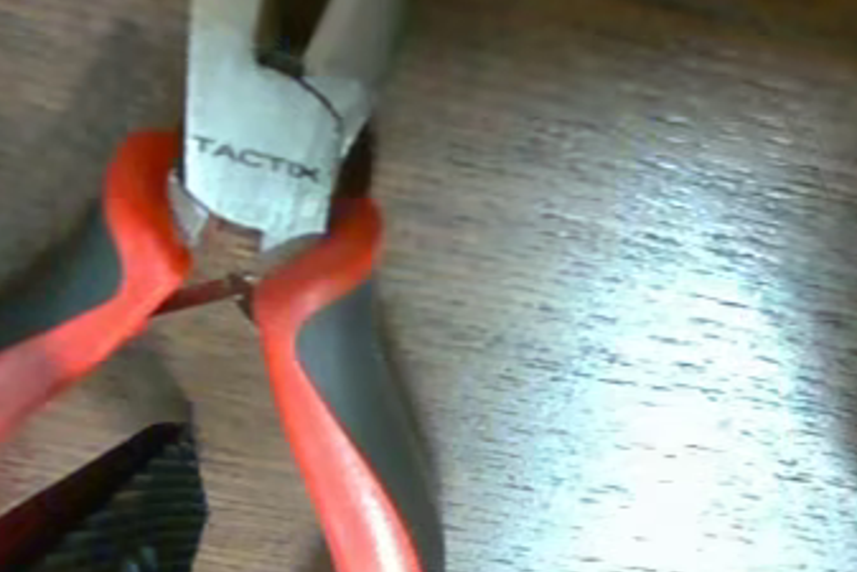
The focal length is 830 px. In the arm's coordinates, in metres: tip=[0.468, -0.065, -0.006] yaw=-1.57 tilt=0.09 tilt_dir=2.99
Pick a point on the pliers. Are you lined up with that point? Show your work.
Pliers: at (275, 108)
Going straight down, the gripper lands at: (525, 448)
Gap right in the picture ≈ -0.019 m
Gap up in the picture ≈ 0.049 m
Picture right, in the arm's axes = (cos(yaw), sin(yaw)) = (cos(-1.57), sin(-1.57)) = (0.001, -1.000)
Picture up, in the arm's axes = (-sin(yaw), cos(yaw)) = (1.000, 0.001)
Move = gap right * picture right + gap up * picture up = -0.019 * (0.001, -1.000) + 0.049 * (1.000, 0.001) = (0.049, 0.019) m
New position = tip + move = (0.468, -0.065) + (0.049, 0.019) = (0.517, -0.046) m
Length of the move = sqrt(0.049^2 + 0.019^2) = 0.053 m
Lined up (within 0.02 m)? 0.053 >= 0.02, so no
